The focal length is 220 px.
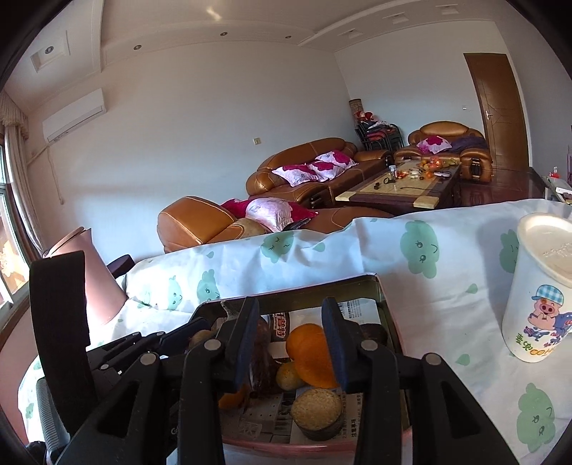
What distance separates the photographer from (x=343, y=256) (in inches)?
9.30

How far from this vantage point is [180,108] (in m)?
1.98

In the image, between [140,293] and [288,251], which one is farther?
[140,293]

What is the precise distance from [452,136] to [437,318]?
377.8 cm

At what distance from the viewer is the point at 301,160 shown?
278.2 centimetres

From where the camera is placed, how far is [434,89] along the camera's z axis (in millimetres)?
2422

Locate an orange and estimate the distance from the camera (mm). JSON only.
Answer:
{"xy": [309, 354], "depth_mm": 137}

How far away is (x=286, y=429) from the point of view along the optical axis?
12.5cm

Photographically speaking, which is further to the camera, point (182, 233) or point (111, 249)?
point (111, 249)

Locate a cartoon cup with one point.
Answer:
(536, 297)

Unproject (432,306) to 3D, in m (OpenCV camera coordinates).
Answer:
(0.145, 0.060, 0.181)

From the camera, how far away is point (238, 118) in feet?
8.09

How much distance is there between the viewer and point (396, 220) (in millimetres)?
230

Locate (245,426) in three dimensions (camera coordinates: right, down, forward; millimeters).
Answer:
(-36, 148, 134)

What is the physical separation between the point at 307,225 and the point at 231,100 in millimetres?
2163

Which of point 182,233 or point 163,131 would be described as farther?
point 163,131

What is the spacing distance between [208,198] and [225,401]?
8.440 ft

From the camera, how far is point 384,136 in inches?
126.39

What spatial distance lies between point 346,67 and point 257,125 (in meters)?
2.68
